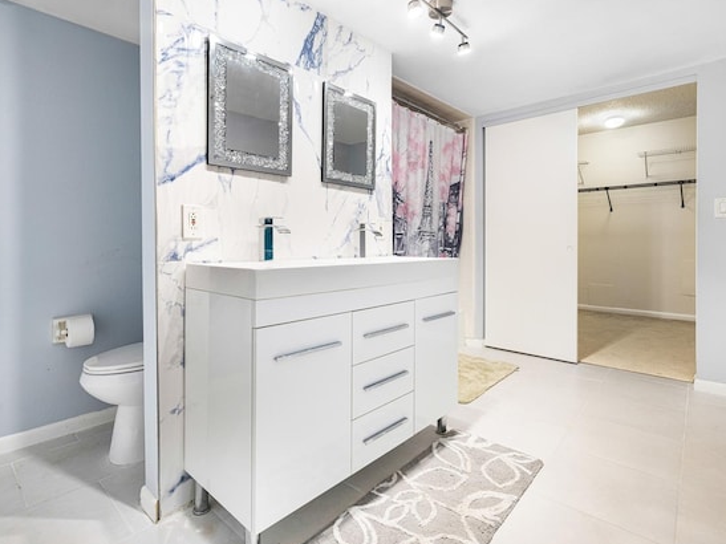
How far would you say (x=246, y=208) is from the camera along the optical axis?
1648mm

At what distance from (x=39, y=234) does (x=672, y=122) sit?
6.11 meters

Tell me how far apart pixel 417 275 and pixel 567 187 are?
219 cm

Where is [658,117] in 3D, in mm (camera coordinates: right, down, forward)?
(3338, -1746, 4424)

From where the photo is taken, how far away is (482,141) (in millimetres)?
3691

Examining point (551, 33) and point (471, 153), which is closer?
point (551, 33)

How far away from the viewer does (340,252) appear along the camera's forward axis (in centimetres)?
209

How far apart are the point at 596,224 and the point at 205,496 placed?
18.4 ft

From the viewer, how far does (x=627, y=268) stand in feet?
16.8

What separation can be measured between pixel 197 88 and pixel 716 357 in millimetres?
3462

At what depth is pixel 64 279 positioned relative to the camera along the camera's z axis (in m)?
2.03

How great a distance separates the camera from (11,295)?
6.11ft

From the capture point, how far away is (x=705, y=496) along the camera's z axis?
60.7 inches

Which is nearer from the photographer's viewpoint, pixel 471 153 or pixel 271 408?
pixel 271 408

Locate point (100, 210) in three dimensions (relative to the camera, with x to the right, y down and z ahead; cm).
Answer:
(-149, -35, 215)

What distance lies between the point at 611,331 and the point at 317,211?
392 centimetres

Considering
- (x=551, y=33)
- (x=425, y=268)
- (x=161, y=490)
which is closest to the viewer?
(x=161, y=490)

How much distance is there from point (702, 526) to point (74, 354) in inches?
114

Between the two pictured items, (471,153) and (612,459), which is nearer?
(612,459)

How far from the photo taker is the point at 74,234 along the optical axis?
2.06 m

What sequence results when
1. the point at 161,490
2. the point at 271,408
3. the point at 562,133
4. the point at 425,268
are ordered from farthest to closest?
the point at 562,133
the point at 425,268
the point at 161,490
the point at 271,408

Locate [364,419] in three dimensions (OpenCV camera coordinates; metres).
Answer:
(0.00, 0.57, 1.49)

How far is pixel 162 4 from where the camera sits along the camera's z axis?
53.7 inches
